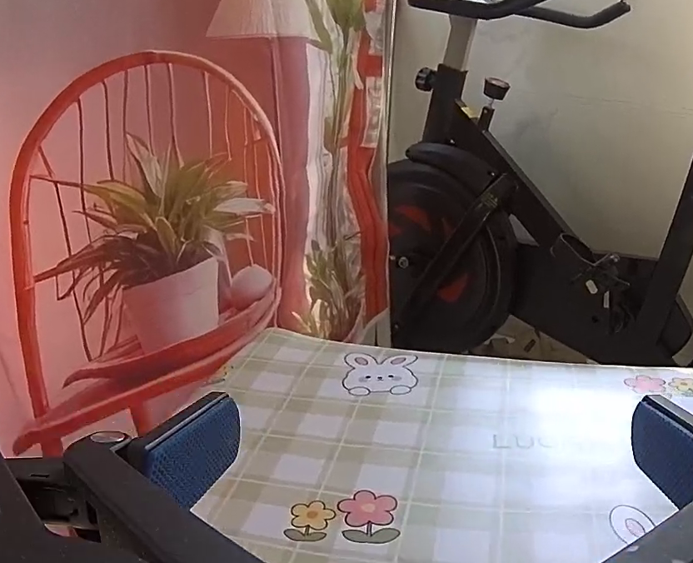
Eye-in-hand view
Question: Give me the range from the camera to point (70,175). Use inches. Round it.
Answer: Somewhere near 22in.

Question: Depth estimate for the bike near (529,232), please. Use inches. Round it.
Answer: Looks like 49in.

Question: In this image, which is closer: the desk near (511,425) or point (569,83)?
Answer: The closer one is the desk near (511,425).

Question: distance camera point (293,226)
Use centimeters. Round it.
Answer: Depth: 89cm.

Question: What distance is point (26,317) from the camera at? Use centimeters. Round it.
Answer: Around 55cm.

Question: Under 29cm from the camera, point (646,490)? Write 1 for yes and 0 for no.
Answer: 0

